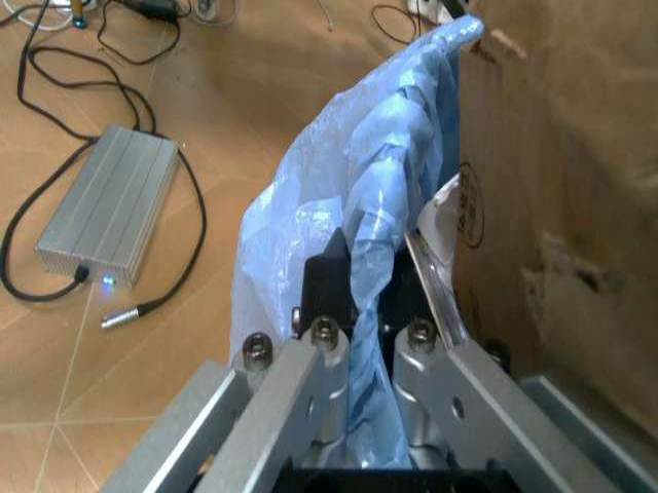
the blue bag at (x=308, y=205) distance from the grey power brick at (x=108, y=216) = 0.55 meters
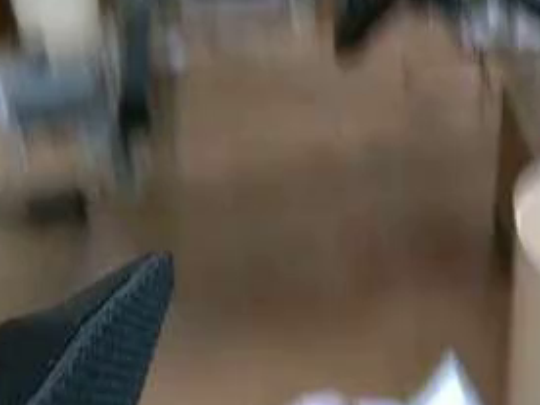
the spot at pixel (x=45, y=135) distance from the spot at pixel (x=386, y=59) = 0.84 meters
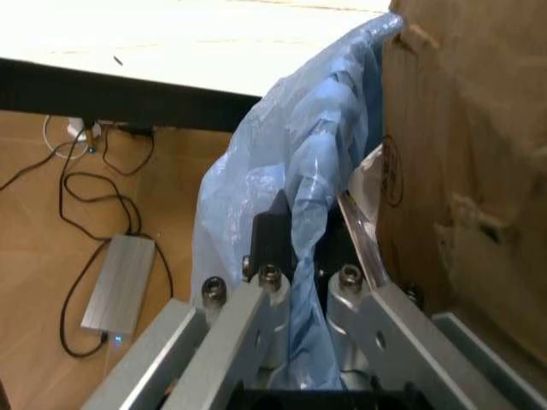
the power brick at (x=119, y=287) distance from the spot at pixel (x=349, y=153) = 0.90 meters
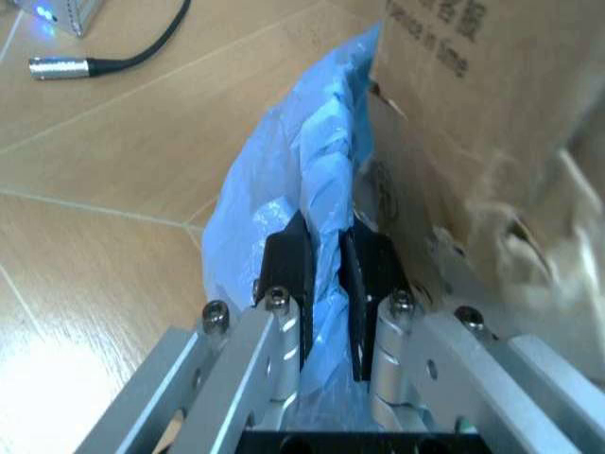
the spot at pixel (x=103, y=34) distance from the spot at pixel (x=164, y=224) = 0.20 meters
